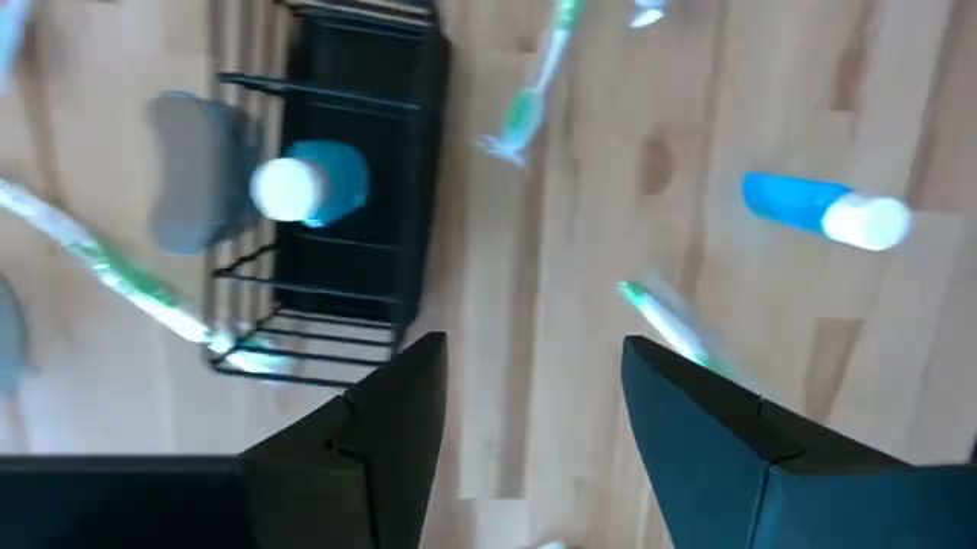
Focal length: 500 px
The white cap at 866,221 measures 2.1 centimeters across.
In this photo, of the small blue bottle at 310,185 and the plastic-wrapped toothbrush at 147,292, the one closer to the camera is the small blue bottle.
Measured from the camera, the white cap at 866,221 is 20.5 centimeters away.
